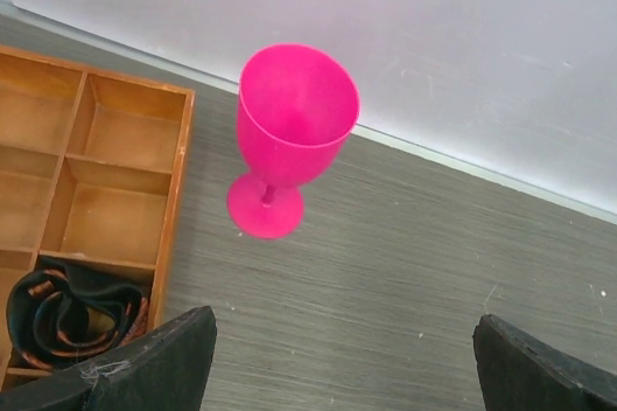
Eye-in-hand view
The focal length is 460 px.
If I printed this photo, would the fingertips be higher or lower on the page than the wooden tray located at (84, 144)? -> lower
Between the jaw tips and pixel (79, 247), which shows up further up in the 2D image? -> pixel (79, 247)
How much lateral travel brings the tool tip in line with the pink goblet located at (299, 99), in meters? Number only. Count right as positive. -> -0.039
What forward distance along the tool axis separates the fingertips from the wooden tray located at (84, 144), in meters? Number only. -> 0.257
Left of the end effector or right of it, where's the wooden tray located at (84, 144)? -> left
